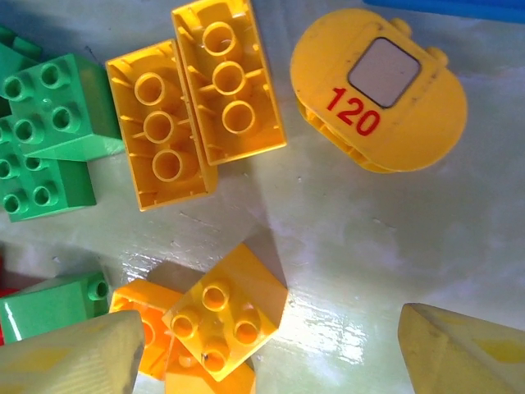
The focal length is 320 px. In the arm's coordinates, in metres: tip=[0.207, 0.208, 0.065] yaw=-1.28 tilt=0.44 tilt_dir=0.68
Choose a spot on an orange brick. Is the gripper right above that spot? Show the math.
Orange brick: at (221, 316)
Going straight down, the gripper lands at: (291, 273)
Gap right in the picture ≈ -0.020 m
Gap up in the picture ≈ -0.005 m
Picture right, in the arm's axes = (cos(yaw), sin(yaw)) = (cos(-1.28), sin(-1.28)) = (0.287, -0.958)
Picture up, in the arm's axes = (-sin(yaw), cos(yaw)) = (0.958, 0.287)
Move = gap right * picture right + gap up * picture up = -0.020 * (0.287, -0.958) + (-0.005) * (0.958, 0.287) = (-0.011, 0.018) m
New position = tip + move = (0.207, 0.208) + (-0.011, 0.018) = (0.196, 0.226) m
Distance to move = sqrt((-0.011)^2 + 0.018^2) = 0.021 m
Lined up (within 0.02 m)? 0.021 >= 0.02, so no
